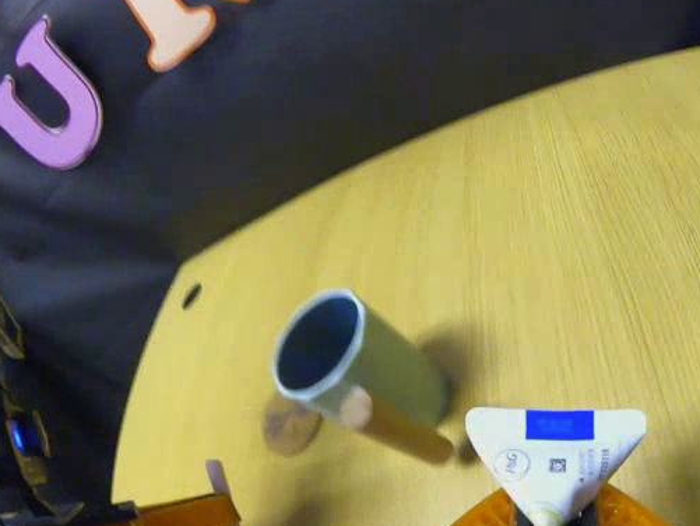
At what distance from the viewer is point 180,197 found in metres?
0.731

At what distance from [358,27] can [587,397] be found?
0.510 metres

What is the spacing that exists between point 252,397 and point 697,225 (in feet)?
1.370

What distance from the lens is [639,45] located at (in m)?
0.419

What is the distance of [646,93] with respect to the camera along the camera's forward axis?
0.367 m

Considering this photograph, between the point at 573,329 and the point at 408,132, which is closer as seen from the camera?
the point at 573,329

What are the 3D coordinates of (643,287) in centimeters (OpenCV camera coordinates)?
(17.4, 1.5, 22.8)

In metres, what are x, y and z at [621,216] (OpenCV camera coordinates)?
(0.189, -0.042, 0.277)

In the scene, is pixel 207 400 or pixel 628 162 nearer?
pixel 628 162

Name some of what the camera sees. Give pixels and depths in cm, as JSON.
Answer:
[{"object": "toothpaste", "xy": [555, 453], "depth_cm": 9.9}]

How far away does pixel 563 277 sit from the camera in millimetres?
274

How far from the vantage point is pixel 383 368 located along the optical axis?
0.748ft

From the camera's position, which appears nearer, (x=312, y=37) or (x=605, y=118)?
(x=605, y=118)

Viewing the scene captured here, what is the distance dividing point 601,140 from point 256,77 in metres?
0.442

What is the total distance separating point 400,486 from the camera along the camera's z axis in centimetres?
25.3

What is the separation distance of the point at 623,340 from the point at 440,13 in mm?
459

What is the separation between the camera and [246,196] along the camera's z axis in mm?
703

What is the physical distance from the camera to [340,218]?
1.776 ft
